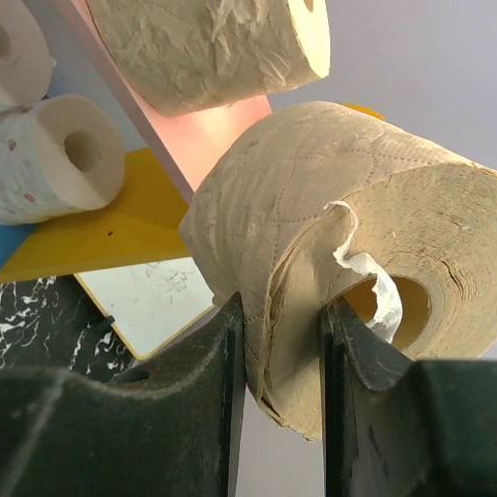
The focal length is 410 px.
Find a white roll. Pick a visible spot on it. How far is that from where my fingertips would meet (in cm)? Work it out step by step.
Where the fingertips would meet: pixel (288, 298), depth ≈ 14.9 cm
White roll: pixel (51, 155), depth ≈ 35.2 cm
Forward = object depth - fingertip depth = 35.2 - 14.9 = 20.3 cm
Right of the fingertips ≈ -21.8 cm
Down from the fingertips ≈ -10.1 cm
Straight-line distance = √(forward² + right² + down²) = √(20.3² + (-21.8)² + (-10.1)²) = 31.5 cm
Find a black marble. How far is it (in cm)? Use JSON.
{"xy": [44, 321], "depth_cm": 59.5}
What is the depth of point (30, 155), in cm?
33.9
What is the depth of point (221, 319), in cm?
11.0
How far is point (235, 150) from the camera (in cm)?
15.6
